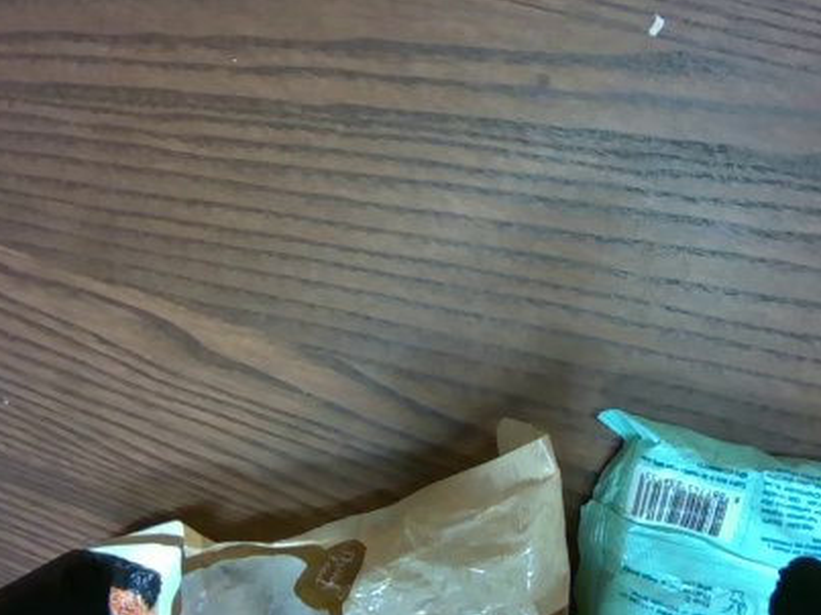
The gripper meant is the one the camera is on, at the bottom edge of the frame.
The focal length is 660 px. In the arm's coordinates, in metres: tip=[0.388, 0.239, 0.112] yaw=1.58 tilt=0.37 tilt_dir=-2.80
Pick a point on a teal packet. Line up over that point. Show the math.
Teal packet: pixel (705, 510)
Spot straight below the gripper: (498, 452)
Gap right in the picture ≈ 0.056 m
Gap up in the picture ≈ -0.016 m
Picture right, in the arm's axes = (cos(yaw), sin(yaw)) = (cos(1.58), sin(1.58)) = (-0.009, 1.000)
Picture up, in the arm's axes = (-sin(yaw), cos(yaw)) = (-1.000, -0.009)
Move = gap right × picture right + gap up × picture up = 0.056 × (-0.009, 1.000) + (-0.016) × (-1.000, -0.009) = (0.015, 0.056) m
New position = tip + move = (0.388, 0.239) + (0.015, 0.056) = (0.403, 0.295) m
Length of the move = √(0.015² + 0.056²) = 0.058 m
Already lined up (within 0.02 m)? 0.058 ≥ 0.02, so no
